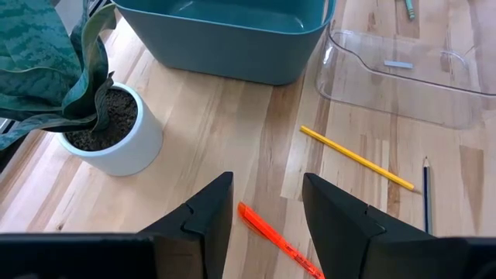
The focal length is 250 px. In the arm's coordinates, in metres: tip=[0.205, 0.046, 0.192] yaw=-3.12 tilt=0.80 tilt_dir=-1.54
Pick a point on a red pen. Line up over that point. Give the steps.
Red pen: pixel (280, 242)
Going straight down, the gripper lands at: (260, 233)
Error right in the image ~ 0.023 m
Error up in the image ~ -0.009 m
Image right, in the arm's axes = (cos(yaw), sin(yaw)) = (cos(-3.12), sin(-3.12)) = (-1.000, -0.022)
Image up, in the arm's axes = (-sin(yaw), cos(yaw)) = (0.022, -1.000)
Move = error right * image right + error up * image up = 0.023 * (-1.000, -0.022) + (-0.009) * (0.022, -1.000) = (-0.023, 0.008) m
Target = tip + move = (0.205, 0.046) + (-0.023, 0.008) = (0.182, 0.054) m
Distance to move = sqrt((-0.023)**2 + 0.008**2) = 0.024 m
Lined up already (within 0.02 m)? 0.024 >= 0.02, so no
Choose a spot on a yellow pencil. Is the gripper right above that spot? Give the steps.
Yellow pencil: pixel (356, 158)
Going straight down, the gripper lands at: (260, 233)
Error right in the image ~ 0.130 m
Error up in the image ~ 0.094 m
Image right, in the arm's axes = (cos(yaw), sin(yaw)) = (cos(-3.12), sin(-3.12)) = (-1.000, -0.022)
Image up, in the arm's axes = (-sin(yaw), cos(yaw)) = (0.022, -1.000)
Move = error right * image right + error up * image up = 0.130 * (-1.000, -0.022) + 0.094 * (0.022, -1.000) = (-0.128, -0.097) m
Target = tip + move = (0.205, 0.046) + (-0.128, -0.097) = (0.077, -0.051) m
Distance to move = sqrt((-0.128)**2 + (-0.097)**2) = 0.161 m
Lined up (within 0.02 m)? 0.161 >= 0.02, so no
